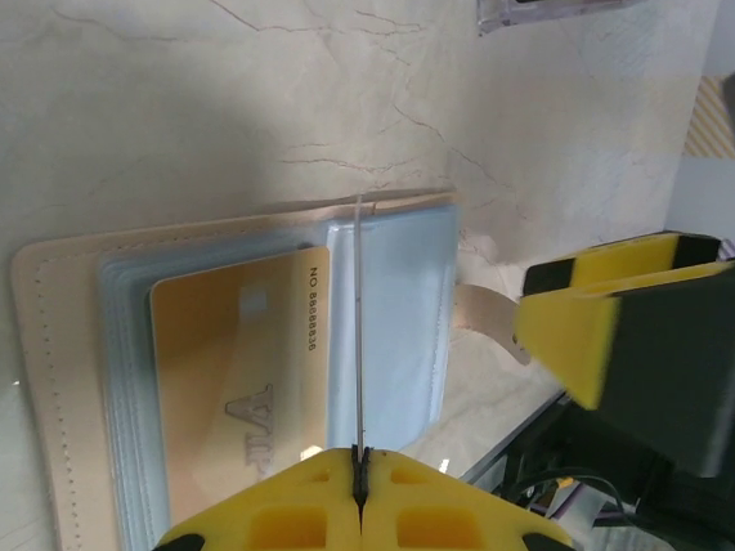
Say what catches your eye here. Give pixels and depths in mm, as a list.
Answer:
- wallet (57, 402): 104 mm
- gold card (229, 364): 124 mm

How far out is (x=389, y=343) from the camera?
183 millimetres

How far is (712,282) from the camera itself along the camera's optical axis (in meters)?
0.131

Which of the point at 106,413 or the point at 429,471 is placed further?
the point at 106,413

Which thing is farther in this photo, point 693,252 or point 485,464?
point 485,464

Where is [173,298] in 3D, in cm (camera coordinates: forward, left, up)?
(10.9, 4.2, -0.5)

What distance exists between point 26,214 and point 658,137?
485 mm

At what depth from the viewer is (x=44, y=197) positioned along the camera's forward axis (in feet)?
0.308

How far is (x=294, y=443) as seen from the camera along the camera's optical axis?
0.150m

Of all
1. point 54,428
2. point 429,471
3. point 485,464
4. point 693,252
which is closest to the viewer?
point 429,471

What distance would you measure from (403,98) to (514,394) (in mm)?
220

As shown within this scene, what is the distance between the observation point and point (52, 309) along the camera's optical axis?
0.099 m

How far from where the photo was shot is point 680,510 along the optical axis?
0.322 meters

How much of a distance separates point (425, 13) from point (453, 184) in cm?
6.5

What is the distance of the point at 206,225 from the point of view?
0.401 ft

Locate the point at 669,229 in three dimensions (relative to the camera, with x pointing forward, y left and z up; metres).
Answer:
(0.624, -0.371, 0.056)

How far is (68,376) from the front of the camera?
10.5 centimetres

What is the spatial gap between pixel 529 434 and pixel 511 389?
6.2 centimetres
